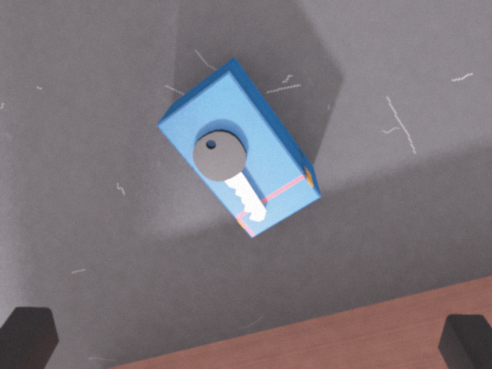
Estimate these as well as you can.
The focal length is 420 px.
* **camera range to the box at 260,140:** 7 in
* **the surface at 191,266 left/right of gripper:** left
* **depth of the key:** 7 in
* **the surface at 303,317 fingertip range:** 6 in
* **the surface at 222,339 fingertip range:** 7 in
